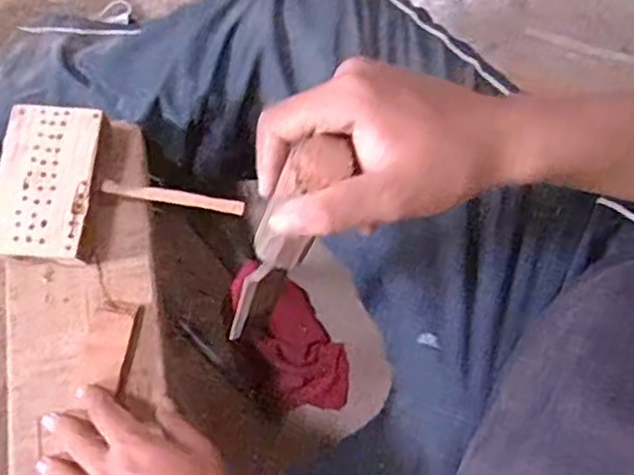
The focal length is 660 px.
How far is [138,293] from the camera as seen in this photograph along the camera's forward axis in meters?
0.530

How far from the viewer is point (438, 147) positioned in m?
0.319

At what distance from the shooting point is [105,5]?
0.841 meters

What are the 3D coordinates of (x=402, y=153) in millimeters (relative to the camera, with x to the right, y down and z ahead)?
(40, -40, 313)

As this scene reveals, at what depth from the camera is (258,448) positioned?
28.77 inches

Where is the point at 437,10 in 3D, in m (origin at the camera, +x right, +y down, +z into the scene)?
(0.161, -0.304, 0.881)

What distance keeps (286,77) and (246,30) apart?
0.188ft

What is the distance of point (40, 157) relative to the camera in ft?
1.682

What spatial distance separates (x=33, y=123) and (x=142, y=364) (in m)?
0.214

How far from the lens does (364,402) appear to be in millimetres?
763

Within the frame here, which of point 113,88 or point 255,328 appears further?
point 255,328

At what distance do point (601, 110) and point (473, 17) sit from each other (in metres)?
0.563

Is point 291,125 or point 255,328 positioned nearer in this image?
point 291,125

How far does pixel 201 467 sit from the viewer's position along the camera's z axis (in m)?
0.416

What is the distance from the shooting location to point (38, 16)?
843 millimetres

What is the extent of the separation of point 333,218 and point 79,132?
297 mm

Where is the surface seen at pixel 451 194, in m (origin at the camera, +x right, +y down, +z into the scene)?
(0.064, -0.021, 0.326)

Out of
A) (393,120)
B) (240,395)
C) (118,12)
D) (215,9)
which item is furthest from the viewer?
(118,12)

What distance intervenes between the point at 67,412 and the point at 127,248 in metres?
0.133

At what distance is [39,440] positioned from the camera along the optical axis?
0.495m

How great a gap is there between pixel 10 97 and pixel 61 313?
297mm

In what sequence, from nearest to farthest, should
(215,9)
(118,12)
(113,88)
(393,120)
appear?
(393,120), (215,9), (113,88), (118,12)

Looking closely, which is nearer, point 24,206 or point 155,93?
point 24,206
